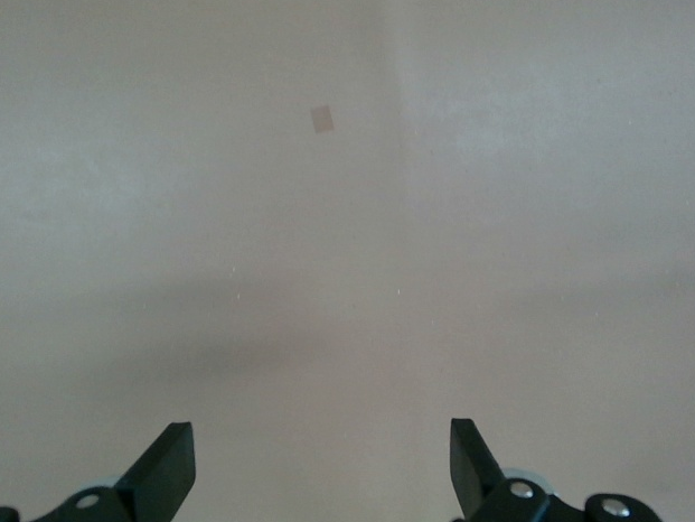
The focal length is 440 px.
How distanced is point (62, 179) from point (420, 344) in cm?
51.0

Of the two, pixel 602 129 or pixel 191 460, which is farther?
pixel 602 129

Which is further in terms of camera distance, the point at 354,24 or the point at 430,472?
the point at 430,472

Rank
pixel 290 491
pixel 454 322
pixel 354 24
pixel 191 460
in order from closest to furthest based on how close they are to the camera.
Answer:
pixel 191 460
pixel 354 24
pixel 454 322
pixel 290 491

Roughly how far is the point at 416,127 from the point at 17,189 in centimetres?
51.1

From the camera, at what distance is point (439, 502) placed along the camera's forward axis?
627mm

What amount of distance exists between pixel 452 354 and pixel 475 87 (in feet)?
1.137

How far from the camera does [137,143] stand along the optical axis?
54.3 centimetres

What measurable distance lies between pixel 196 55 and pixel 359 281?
0.344 meters

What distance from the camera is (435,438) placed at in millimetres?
611

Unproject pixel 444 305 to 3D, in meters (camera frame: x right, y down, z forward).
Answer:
(0.130, 0.059, 0.579)

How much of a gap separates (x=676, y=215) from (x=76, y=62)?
2.567ft

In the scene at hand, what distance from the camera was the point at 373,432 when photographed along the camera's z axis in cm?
60.9

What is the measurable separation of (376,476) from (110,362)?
0.406 meters

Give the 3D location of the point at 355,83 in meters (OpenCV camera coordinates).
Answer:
(0.010, -0.217, 0.532)

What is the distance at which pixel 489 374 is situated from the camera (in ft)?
1.952

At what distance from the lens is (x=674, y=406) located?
23.75 inches

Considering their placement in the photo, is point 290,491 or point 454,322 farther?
point 290,491

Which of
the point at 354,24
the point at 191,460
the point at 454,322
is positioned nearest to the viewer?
the point at 191,460

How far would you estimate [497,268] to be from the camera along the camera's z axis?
0.570 meters

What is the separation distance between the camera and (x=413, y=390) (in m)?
0.598

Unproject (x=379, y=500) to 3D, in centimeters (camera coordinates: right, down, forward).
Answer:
(4.8, 35.0, 62.7)

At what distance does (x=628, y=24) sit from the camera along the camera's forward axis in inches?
20.58
